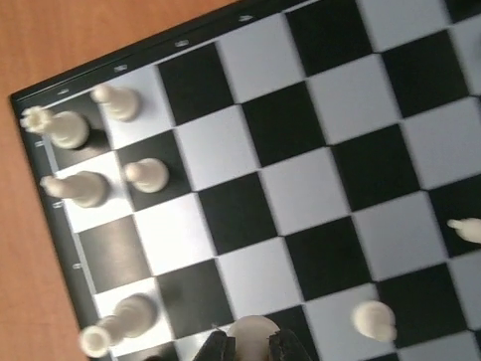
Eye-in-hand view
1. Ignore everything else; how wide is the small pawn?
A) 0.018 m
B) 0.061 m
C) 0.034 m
A
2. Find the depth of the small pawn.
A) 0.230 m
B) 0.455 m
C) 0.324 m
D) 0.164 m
D
